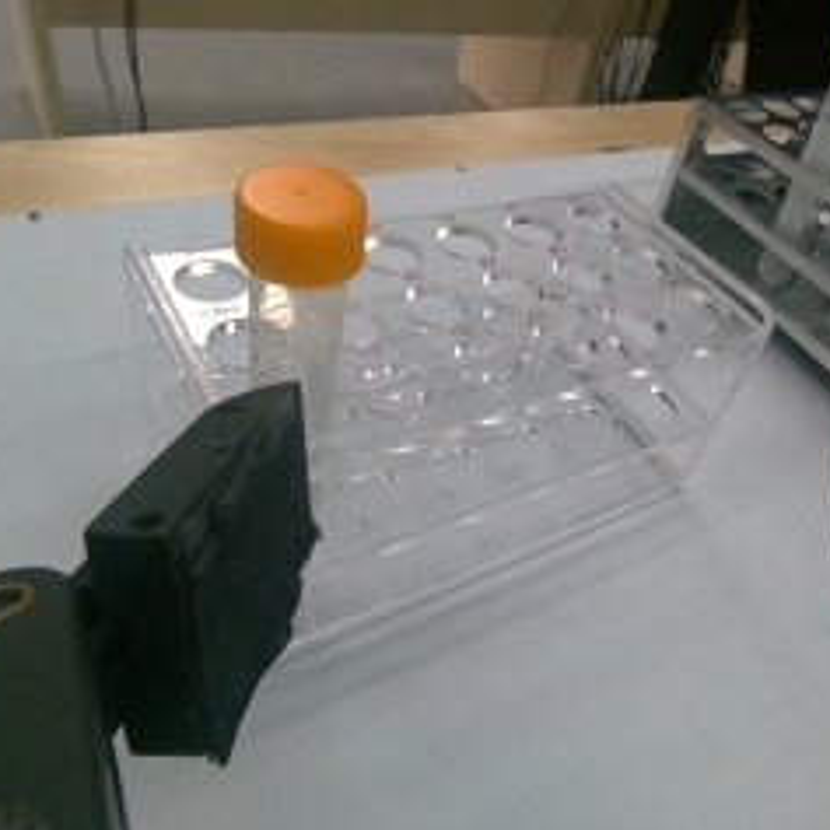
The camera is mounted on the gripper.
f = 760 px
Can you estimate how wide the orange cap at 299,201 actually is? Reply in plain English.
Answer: From the image, the width of the orange cap at 299,201 is estimated at 2.0 centimeters.
